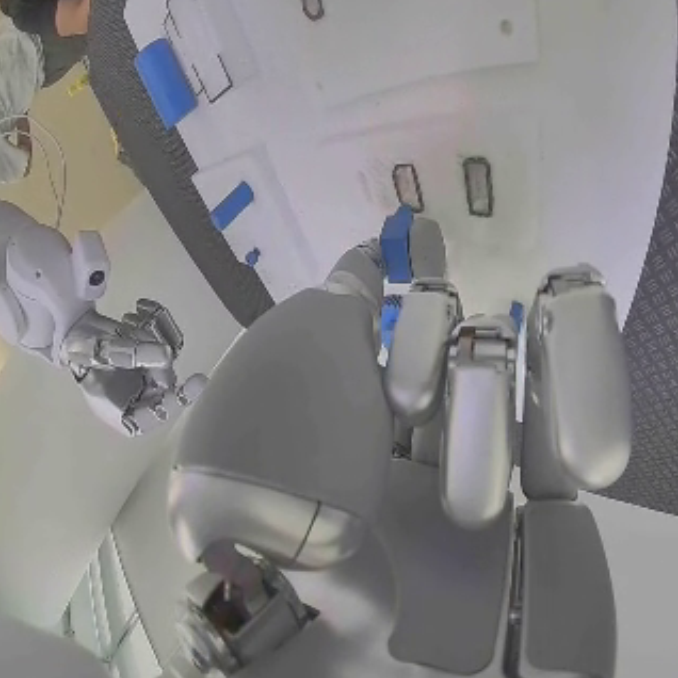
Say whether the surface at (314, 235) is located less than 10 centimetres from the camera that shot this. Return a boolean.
false
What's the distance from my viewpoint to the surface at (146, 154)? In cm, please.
40.2 centimetres
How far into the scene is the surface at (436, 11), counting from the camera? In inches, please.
2.8 inches
